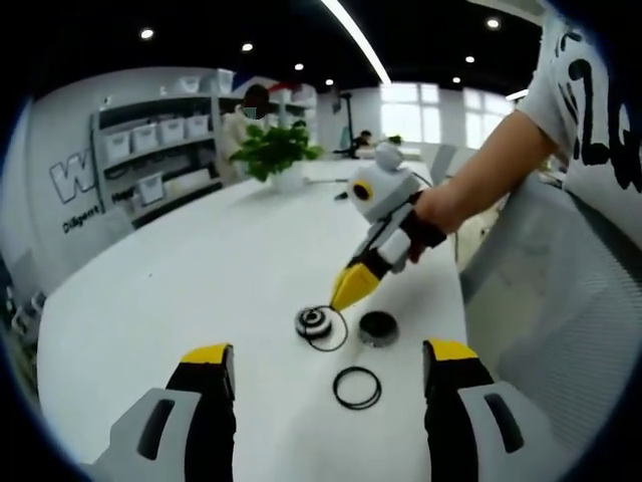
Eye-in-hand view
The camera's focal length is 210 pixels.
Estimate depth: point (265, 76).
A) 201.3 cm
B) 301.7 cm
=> B
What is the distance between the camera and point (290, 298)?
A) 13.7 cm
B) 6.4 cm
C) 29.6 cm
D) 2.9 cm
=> C
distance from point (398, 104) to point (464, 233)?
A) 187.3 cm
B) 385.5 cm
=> B
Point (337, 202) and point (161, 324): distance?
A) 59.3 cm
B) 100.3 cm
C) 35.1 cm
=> A
